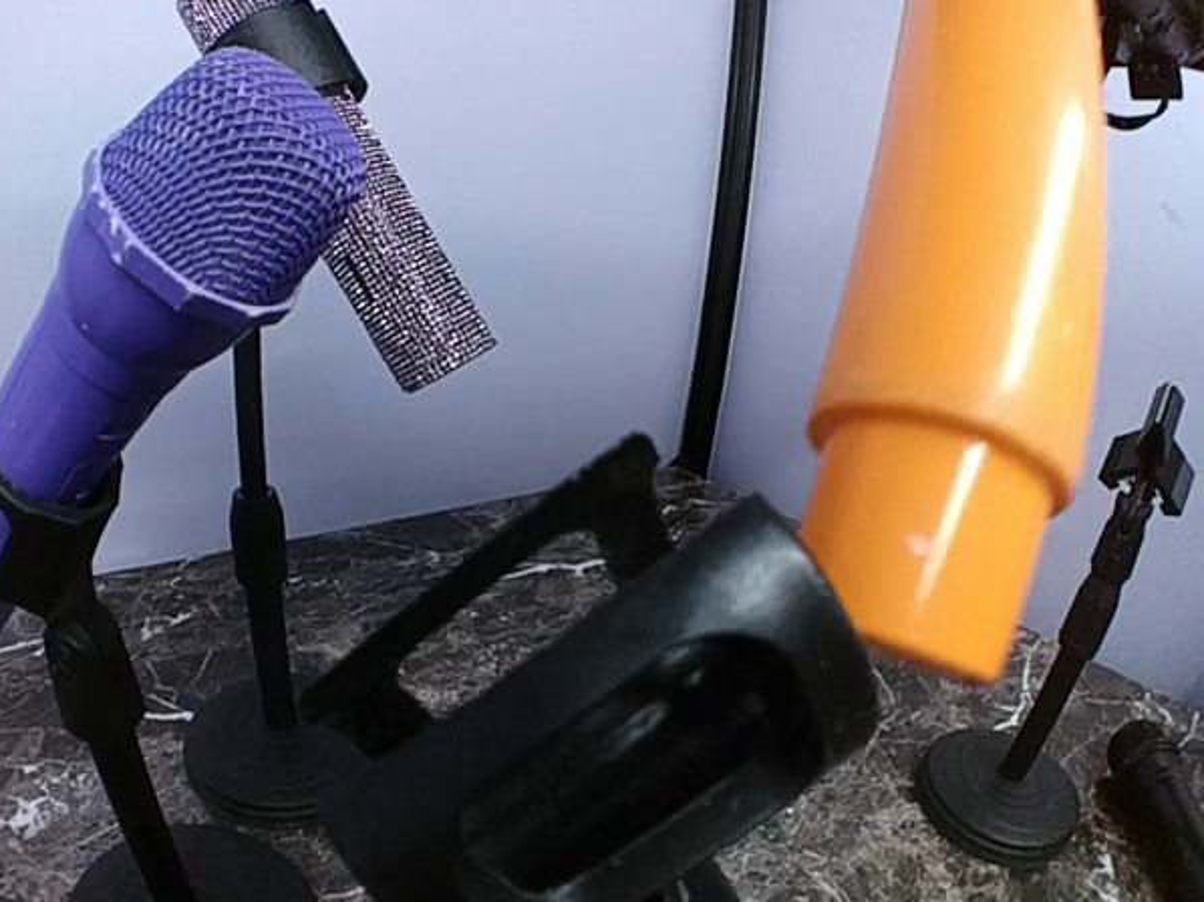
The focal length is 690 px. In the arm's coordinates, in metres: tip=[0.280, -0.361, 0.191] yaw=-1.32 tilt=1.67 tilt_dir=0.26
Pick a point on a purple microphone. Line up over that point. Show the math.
Purple microphone: pixel (218, 196)
Spot straight below the gripper: (559, 836)
Error right in the picture ~ -0.061 m
Error up in the picture ~ 0.030 m
Picture right, in the arm's axes = (cos(yaw), sin(yaw)) = (cos(-1.32), sin(-1.32)) = (0.248, -0.969)
Picture up, in the arm's axes = (-sin(yaw), cos(yaw)) = (0.969, 0.248)
Move = error right * picture right + error up * picture up = -0.061 * (0.248, -0.969) + 0.030 * (0.969, 0.248) = (0.014, 0.067) m
New position = tip + move = (0.280, -0.361) + (0.014, 0.067) = (0.294, -0.294) m
Length of the move = sqrt(0.014**2 + 0.067**2) = 0.068 m
Lined up to begin with (within 0.02 m)? 0.068 >= 0.02, so no
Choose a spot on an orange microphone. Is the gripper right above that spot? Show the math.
Orange microphone: pixel (951, 421)
Spot straight below the gripper: (559, 836)
Error right in the picture ~ 0.029 m
Error up in the picture ~ -0.018 m (measured in the arm's xy plane; from this camera angle, the point appears above the landing spot)
Picture right, in the arm's axes = (cos(yaw), sin(yaw)) = (cos(-1.32), sin(-1.32)) = (0.248, -0.969)
Picture up, in the arm's axes = (-sin(yaw), cos(yaw)) = (0.969, 0.248)
Move = error right * picture right + error up * picture up = 0.029 * (0.248, -0.969) + (-0.018) * (0.969, 0.248) = (-0.010, -0.033) m
New position = tip + move = (0.280, -0.361) + (-0.010, -0.033) = (0.270, -0.394) m
Length of the move = sqrt((-0.010)**2 + (-0.033)**2) = 0.034 m
Lined up (within 0.02 m)? 0.034 >= 0.02, so no
